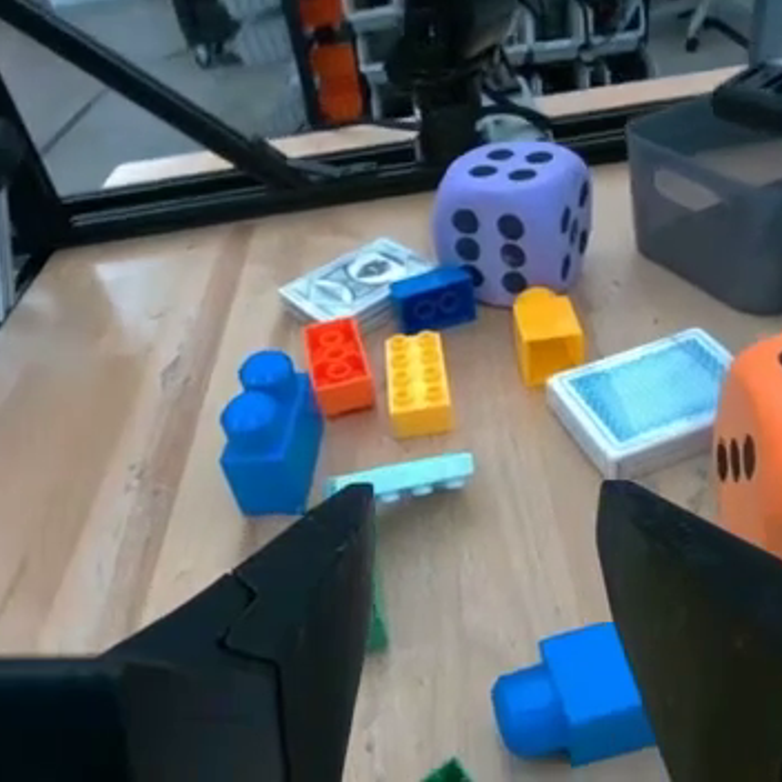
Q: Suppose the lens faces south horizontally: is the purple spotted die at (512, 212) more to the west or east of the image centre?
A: west
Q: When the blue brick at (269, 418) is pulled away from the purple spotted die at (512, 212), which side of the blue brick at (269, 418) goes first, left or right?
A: left
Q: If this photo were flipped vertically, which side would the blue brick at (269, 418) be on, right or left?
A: left
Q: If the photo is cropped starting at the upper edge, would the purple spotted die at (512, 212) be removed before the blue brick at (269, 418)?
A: yes
